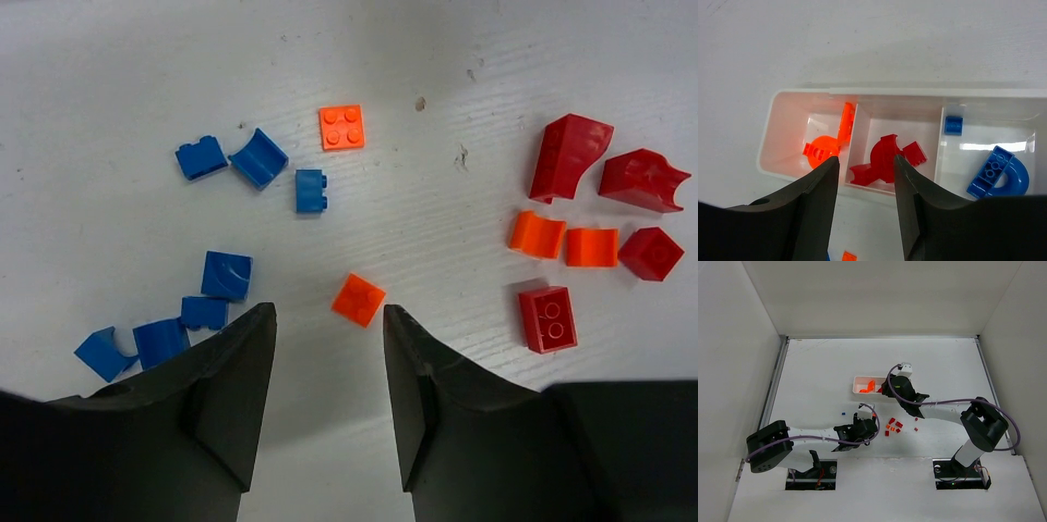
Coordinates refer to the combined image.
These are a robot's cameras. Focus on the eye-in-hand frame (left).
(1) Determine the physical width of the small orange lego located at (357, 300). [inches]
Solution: 0.6 in
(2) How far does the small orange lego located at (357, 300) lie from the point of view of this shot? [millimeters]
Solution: 165 mm
